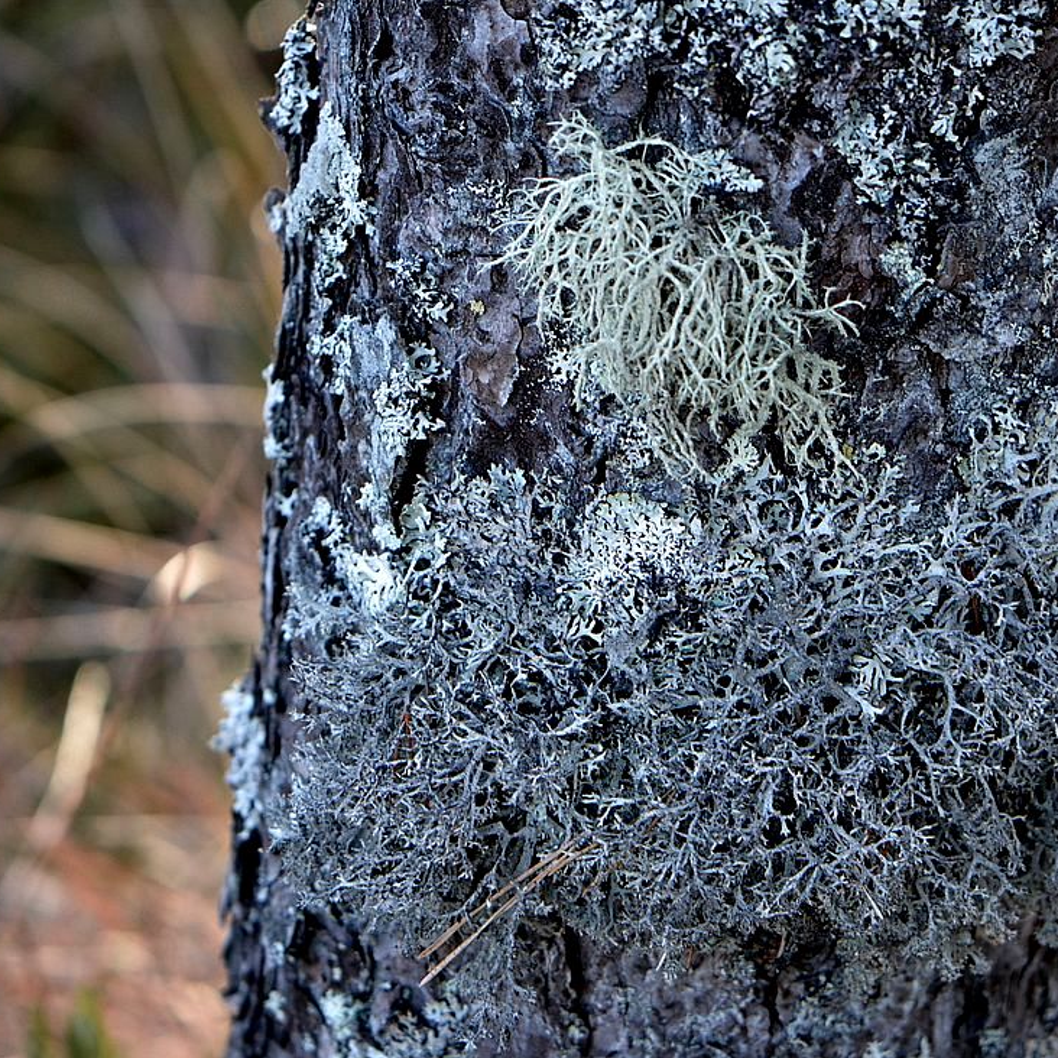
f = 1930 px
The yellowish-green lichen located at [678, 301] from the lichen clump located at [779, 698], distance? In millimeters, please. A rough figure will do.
75 mm
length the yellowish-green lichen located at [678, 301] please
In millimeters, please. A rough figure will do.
74 mm
